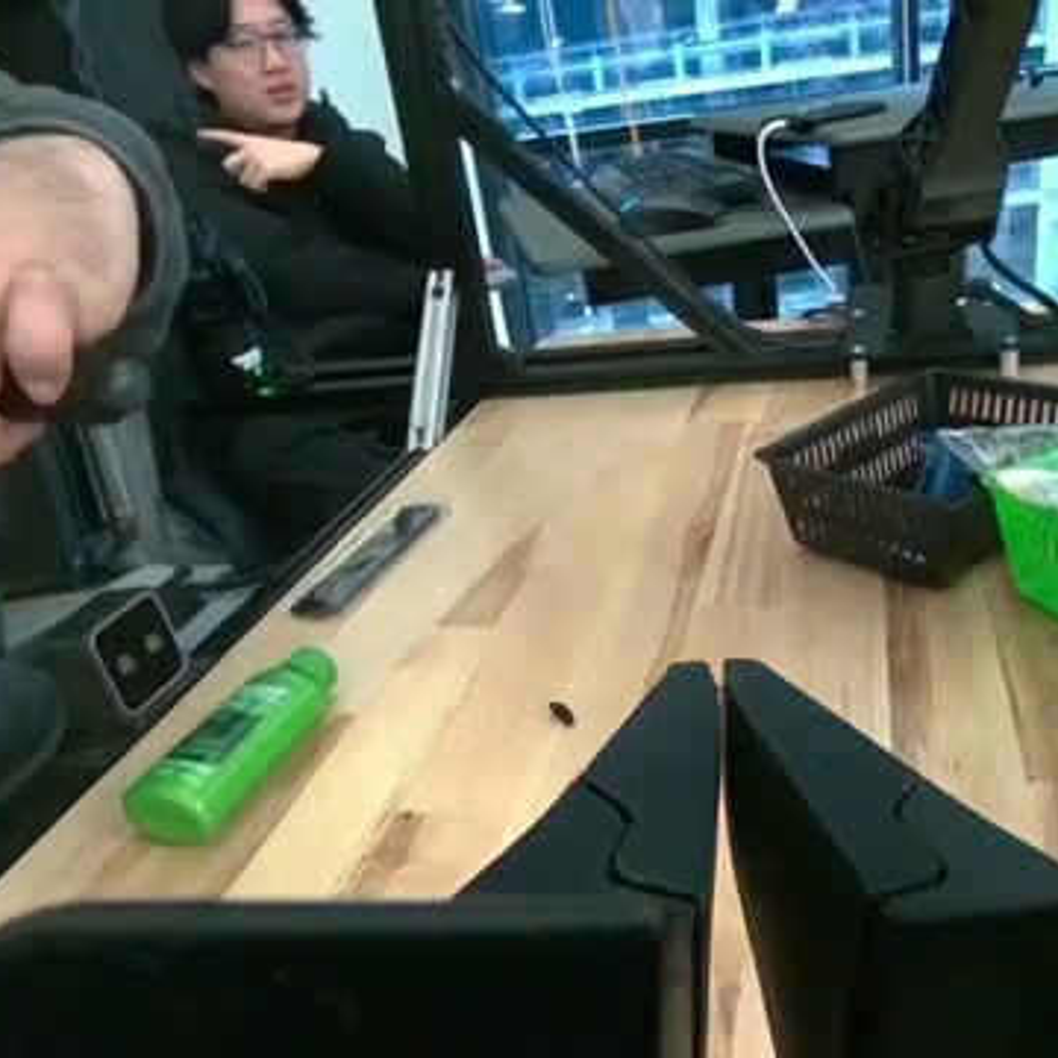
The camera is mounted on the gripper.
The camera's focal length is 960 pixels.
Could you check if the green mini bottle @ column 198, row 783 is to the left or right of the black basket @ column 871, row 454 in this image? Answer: Left
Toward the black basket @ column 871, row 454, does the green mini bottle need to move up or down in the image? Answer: Up
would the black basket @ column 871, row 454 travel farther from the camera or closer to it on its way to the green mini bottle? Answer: Closer
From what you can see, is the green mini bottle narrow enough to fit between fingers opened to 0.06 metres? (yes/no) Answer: Yes
